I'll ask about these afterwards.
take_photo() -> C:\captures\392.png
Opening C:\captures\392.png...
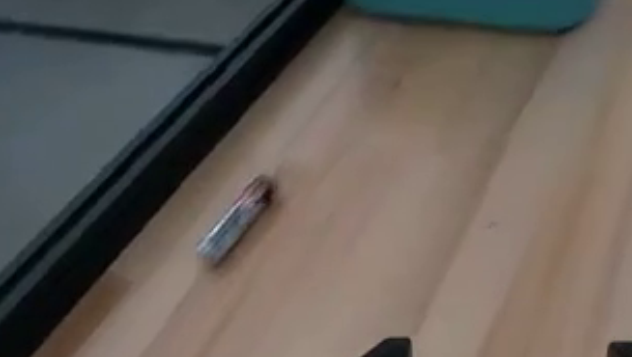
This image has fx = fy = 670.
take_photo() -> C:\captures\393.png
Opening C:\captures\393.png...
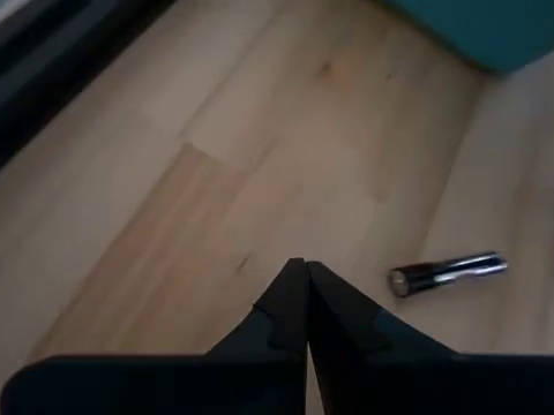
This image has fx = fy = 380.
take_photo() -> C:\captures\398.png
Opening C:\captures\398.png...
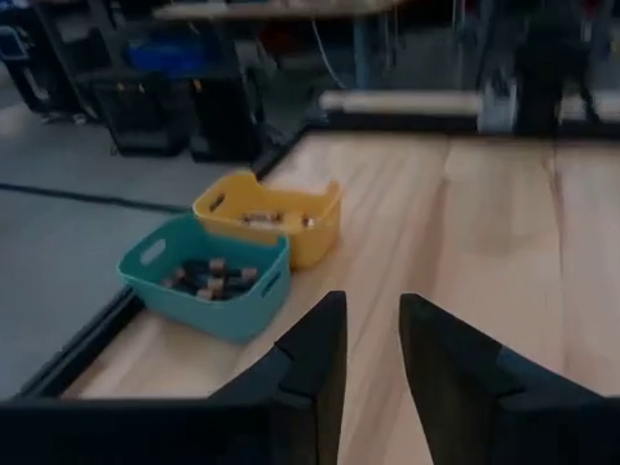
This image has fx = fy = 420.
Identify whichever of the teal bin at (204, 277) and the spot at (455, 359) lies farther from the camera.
The teal bin at (204, 277)
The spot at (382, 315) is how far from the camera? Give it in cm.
37.6 cm
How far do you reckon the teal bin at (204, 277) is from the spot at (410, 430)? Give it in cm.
24.9 cm
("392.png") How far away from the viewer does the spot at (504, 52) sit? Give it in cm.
32.2 cm
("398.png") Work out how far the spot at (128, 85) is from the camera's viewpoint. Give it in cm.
258.5 cm
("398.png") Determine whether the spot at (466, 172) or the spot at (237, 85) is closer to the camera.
The spot at (466, 172)
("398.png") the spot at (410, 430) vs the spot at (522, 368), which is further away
The spot at (410, 430)
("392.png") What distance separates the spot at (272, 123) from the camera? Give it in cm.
32.8 cm
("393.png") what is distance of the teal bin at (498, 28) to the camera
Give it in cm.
16.0 cm
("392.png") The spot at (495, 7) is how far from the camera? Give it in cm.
32.4 cm
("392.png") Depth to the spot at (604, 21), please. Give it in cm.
32.0 cm
